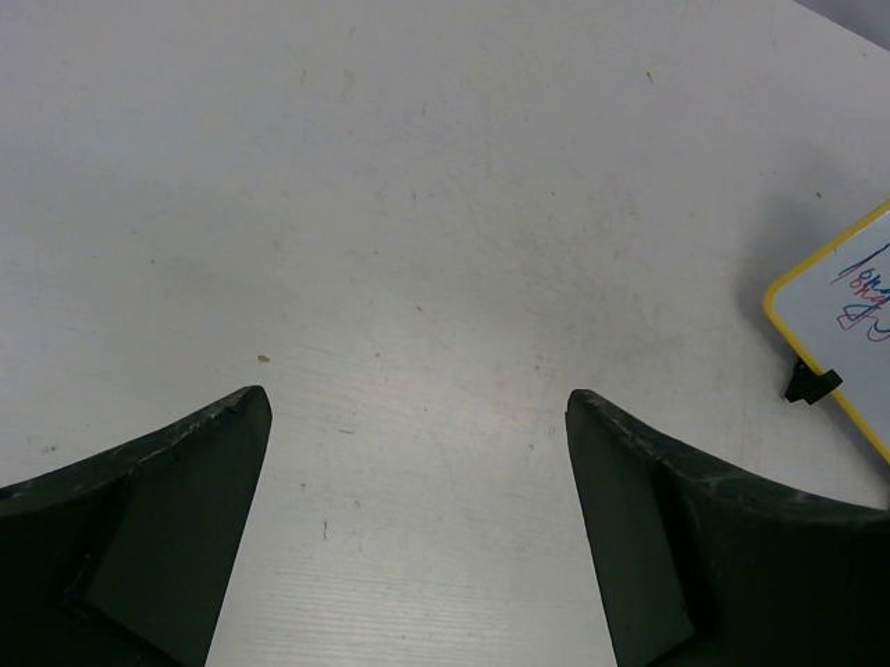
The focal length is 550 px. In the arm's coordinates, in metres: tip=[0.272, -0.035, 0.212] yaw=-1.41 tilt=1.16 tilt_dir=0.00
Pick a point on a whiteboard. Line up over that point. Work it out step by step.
Whiteboard: pixel (851, 299)
Going straight down, the gripper lands at: (316, 440)
Gap right in the image ≈ 0.397 m
Gap up in the image ≈ 0.115 m
Image right, in the arm's axes = (cos(yaw), sin(yaw)) = (cos(-1.41), sin(-1.41)) = (0.160, -0.987)
Image up, in the arm's axes = (-sin(yaw), cos(yaw)) = (0.987, 0.160)
Move = gap right × image right + gap up × image up = 0.397 × (0.160, -0.987) + 0.115 × (0.987, 0.160) = (0.177, -0.373) m
New position = tip + move = (0.272, -0.035) + (0.177, -0.373) = (0.449, -0.408) m
Distance to move = √(0.177² + (-0.373)²) = 0.413 m
Lined up already (within 0.02 m)? 0.413 ≥ 0.02, so no
